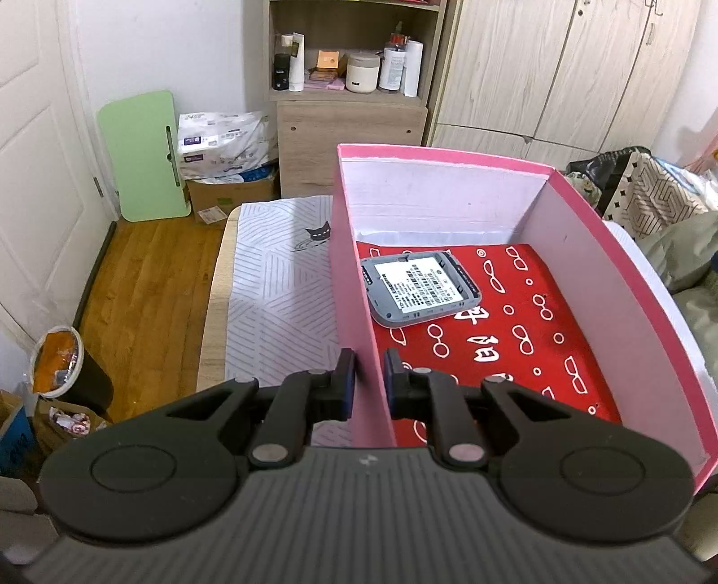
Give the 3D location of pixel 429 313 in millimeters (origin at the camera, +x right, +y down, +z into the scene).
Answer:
(47, 26, 243)

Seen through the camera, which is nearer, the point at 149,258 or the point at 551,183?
the point at 551,183

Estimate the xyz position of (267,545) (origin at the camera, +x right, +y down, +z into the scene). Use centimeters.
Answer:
(-1.5, 4.0, 3.7)

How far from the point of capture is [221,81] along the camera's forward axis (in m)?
1.071

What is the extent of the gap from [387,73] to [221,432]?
1.103 meters

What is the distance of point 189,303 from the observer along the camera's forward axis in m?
1.109

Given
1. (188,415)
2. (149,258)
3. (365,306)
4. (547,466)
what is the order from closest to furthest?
(547,466)
(188,415)
(365,306)
(149,258)

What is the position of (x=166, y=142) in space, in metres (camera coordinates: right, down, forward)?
(-0.830, -0.567, 1.138)

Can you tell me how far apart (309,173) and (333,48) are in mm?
487

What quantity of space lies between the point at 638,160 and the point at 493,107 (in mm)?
500

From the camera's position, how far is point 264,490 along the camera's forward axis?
49mm

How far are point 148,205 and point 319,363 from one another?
1.514 metres

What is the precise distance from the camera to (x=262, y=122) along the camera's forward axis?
1.061 metres

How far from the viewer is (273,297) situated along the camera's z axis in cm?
28.0

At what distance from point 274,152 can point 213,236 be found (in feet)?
1.500

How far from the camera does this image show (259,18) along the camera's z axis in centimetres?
90.3

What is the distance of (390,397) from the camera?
9.8cm

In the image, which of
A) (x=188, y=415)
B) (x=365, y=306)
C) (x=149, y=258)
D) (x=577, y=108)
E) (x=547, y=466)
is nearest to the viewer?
(x=547, y=466)

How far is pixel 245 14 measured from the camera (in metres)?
0.880

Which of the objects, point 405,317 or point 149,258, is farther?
point 149,258

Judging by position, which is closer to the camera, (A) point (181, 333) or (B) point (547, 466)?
(B) point (547, 466)

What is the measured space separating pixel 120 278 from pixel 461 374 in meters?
1.433

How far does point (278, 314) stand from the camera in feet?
0.884
